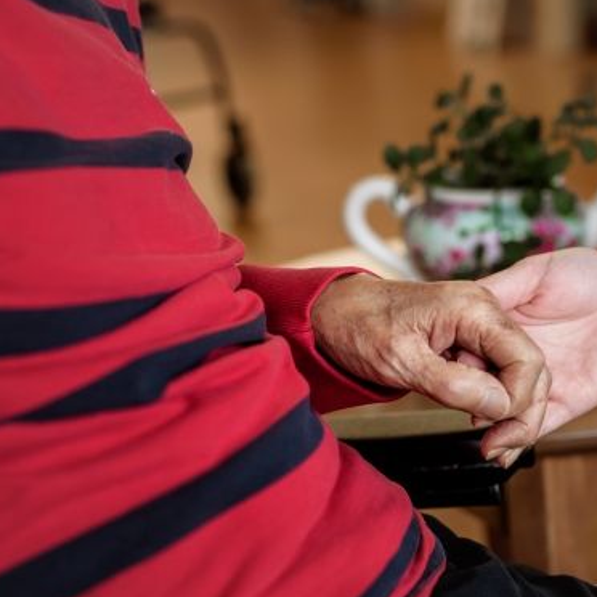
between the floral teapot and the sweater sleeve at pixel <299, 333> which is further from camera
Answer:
the floral teapot
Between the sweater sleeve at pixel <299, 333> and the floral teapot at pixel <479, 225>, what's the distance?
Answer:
about 1.3ft
